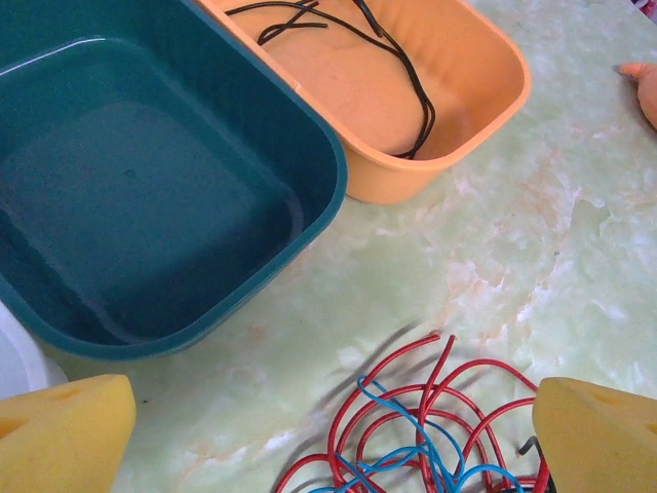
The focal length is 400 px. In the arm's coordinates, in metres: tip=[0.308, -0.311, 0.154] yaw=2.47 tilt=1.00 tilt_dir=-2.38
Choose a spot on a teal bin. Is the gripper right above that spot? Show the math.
Teal bin: pixel (169, 175)
Going straight down, the gripper lands at: (280, 416)
Gap right in the picture ≈ -0.080 m
Gap up in the picture ≈ 0.139 m
Picture right, in the arm's axes = (cos(yaw), sin(yaw)) = (cos(2.47), sin(2.47)) = (-0.783, 0.622)
Picture up, in the arm's axes = (-sin(yaw), cos(yaw)) = (-0.622, -0.783)
Move = gap right · picture right + gap up · picture up = -0.080 · (-0.783, 0.622) + 0.139 · (-0.622, -0.783) = (-0.024, -0.159) m
Target = tip + move = (0.308, -0.311) + (-0.024, -0.159) = (0.284, -0.470) m
Length of the move = √((-0.024)² + (-0.159)²) = 0.161 m
Lined up (within 0.02 m)? 0.161 ≥ 0.02, so no
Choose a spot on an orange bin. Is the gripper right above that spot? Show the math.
Orange bin: pixel (473, 72)
Going straight down, the gripper lands at: (280, 416)
Gap right in the picture ≈ 0.128 m
Gap up in the picture ≈ 0.245 m
Picture right, in the arm's axes = (cos(yaw), sin(yaw)) = (cos(2.47), sin(2.47)) = (-0.783, 0.622)
Picture up, in the arm's axes = (-sin(yaw), cos(yaw)) = (-0.622, -0.783)
Move = gap right · picture right + gap up · picture up = 0.128 · (-0.783, 0.622) + 0.245 · (-0.622, -0.783) = (-0.253, -0.112) m
Target = tip + move = (0.308, -0.311) + (-0.253, -0.112) = (0.055, -0.423) m
Length of the move = √((-0.253)² + (-0.112)²) = 0.277 m
Lined up (within 0.02 m)? 0.277 ≥ 0.02, so no
